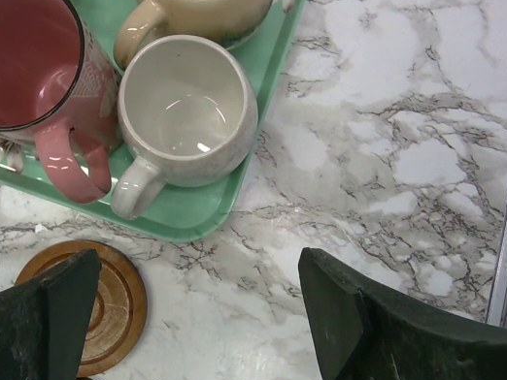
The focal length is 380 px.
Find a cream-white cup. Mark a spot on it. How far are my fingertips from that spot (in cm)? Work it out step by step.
Where the fingertips would meet: at (198, 255), depth: about 14.9 cm
Cream-white cup: at (187, 107), depth: about 30.7 cm
Ahead = object depth - fingertip depth = 30.7 - 14.9 = 15.8 cm
Right of the fingertips: about -1.6 cm
Down from the fingertips: about -10.0 cm
Straight-line distance = sqrt(ahead^2 + right^2 + down^2) = sqrt(15.8^2 + (-1.6)^2 + (-10.0)^2) = 18.8 cm
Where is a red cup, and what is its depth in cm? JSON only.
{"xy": [16, 66], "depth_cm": 26.2}
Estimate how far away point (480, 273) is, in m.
0.309
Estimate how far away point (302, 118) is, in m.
0.318
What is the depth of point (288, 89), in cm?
32.0
